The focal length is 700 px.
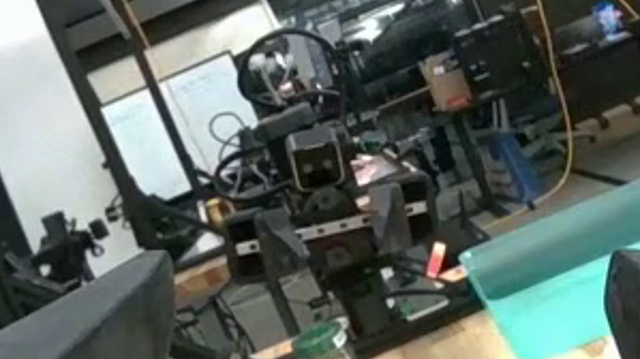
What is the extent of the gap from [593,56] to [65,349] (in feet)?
16.062

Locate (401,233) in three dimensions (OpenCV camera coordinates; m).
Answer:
(0.070, 0.047, 0.596)

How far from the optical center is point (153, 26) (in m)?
4.784

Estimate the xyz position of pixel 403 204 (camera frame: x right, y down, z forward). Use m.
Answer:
(0.074, 0.021, 0.609)

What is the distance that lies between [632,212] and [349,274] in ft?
1.052

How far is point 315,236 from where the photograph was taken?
612mm

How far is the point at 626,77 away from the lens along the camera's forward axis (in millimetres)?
4680

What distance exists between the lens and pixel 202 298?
2.044 metres

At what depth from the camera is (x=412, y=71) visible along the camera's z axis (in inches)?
181.87

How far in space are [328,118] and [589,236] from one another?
328 mm

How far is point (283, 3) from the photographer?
475.8 cm

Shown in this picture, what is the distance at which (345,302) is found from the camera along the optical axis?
77.2cm

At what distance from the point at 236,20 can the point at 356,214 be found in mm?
4348

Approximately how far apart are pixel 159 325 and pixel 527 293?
1.791ft

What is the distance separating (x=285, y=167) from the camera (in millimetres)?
669

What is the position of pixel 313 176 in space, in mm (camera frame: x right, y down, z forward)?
(-5, -3, 622)

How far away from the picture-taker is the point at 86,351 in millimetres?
77
